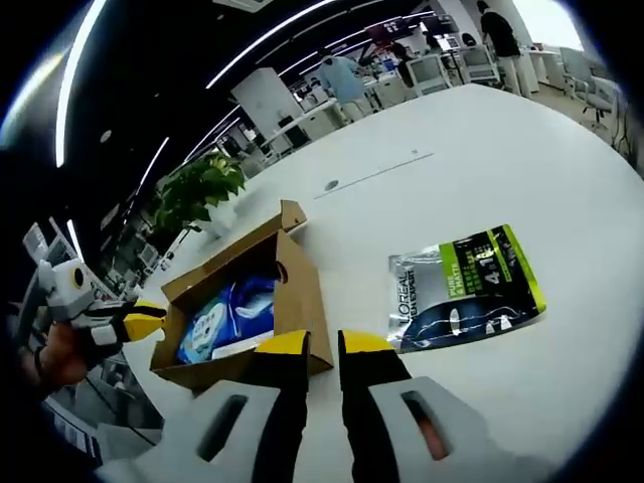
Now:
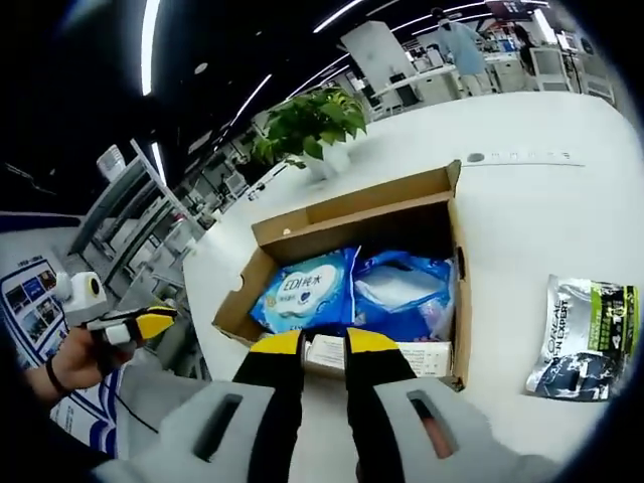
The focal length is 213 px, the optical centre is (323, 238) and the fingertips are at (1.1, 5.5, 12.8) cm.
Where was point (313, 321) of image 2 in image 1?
[213, 345]
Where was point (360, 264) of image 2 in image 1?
[236, 295]
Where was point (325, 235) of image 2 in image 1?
[211, 282]
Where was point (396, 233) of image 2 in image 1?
[253, 266]
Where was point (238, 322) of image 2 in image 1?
[170, 365]
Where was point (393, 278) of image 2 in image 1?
[260, 299]
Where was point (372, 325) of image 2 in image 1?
[247, 333]
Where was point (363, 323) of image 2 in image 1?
[241, 335]
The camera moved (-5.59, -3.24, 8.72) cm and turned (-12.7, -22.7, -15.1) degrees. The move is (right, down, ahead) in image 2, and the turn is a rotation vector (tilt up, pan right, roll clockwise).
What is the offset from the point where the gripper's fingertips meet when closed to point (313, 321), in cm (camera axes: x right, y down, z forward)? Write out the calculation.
Same point in image 1: (213, 345)
Lens distortion: too large to triangulate
Estimated depth ≈ 21.4 cm
Right of the camera ≈ -1.0 cm
Down from the camera ≈ 8.9 cm
From the fingertips = (right, down, depth) − fingertips = (-1.0, 8.9, 21.4) − (1.1, 5.5, 12.8) = (-2.1, 3.4, 8.6) cm
Is that point where the fingertips would close? no
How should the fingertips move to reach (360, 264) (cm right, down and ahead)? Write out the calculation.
Same point in image 1: (236, 295)
Lens distortion: too large to triangulate
Estimated depth ≈ 22.8 cm
Right of the camera = (x − centre x) × depth / focal length = (360 − 323) × 22.8 / 213 = 4.0 cm
Down from the camera = (y − centre y) × depth / focal length = (264 − 238) × 22.8 / 213 = 2.8 cm
From the fingertips = (right, down, depth) − fingertips = (4.0, 2.8, 22.8) − (1.1, 5.5, 12.8) = (2.9, -2.7, 10.0) cm
Is that point where the fingertips would close? no
